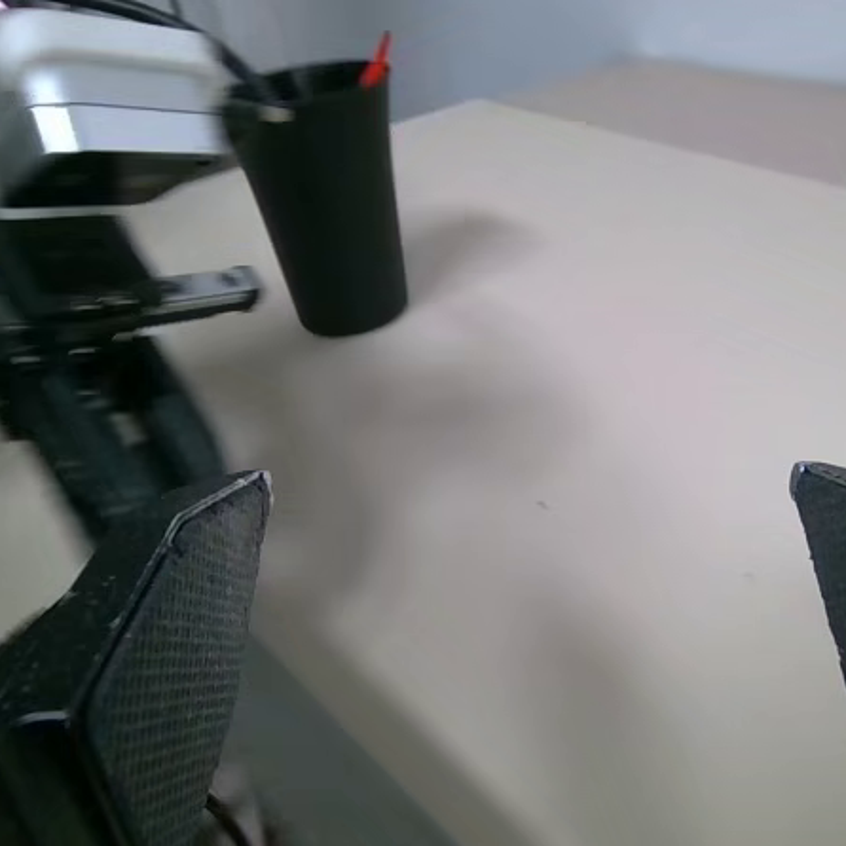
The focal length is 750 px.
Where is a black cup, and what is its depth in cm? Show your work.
Location: (344, 266)
Endpoints: (261, 206), (393, 193)
Size in pixels = √((393 - 261)² + (206 - 193)²) = 133 px
Physical size ≈ 6.5 cm
Distance from the camera = focal length · physical size / size in pixels = 750 · 6.5 / 133 = 36.7 cm
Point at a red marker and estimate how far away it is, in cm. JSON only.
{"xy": [378, 67], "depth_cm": 34.7}
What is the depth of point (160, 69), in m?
0.157
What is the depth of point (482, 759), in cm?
19.6
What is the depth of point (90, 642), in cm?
6.1
